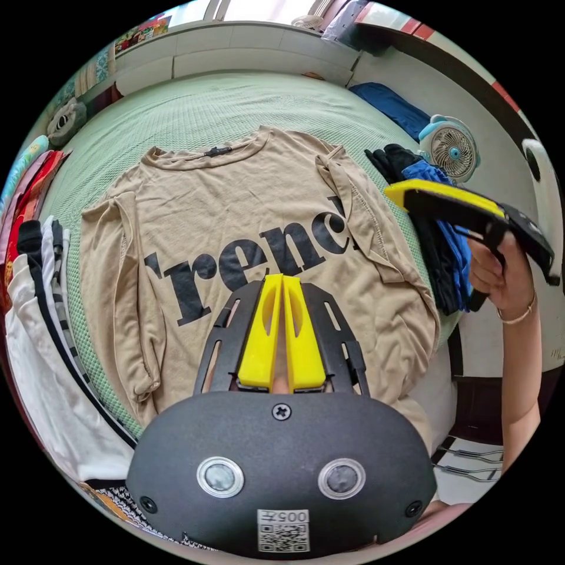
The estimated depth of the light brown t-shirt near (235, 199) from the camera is 23 cm.
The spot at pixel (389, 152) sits 27 cm from the camera.
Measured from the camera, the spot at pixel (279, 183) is 25 cm away.
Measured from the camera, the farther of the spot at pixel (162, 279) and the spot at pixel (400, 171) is the spot at pixel (400, 171).
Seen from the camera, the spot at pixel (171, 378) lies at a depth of 16 cm.
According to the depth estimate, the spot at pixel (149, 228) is 18 cm from the camera.
